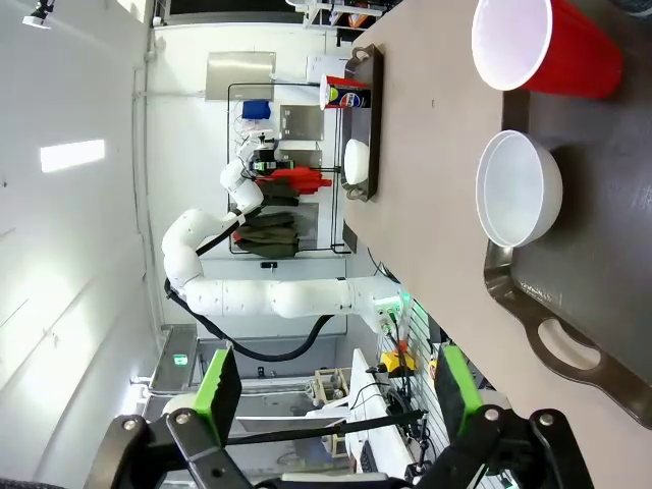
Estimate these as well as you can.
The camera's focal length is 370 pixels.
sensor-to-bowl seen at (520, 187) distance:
36 centimeters.
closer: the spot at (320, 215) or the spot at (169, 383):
The spot at (169, 383).
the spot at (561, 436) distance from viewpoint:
8 centimeters.
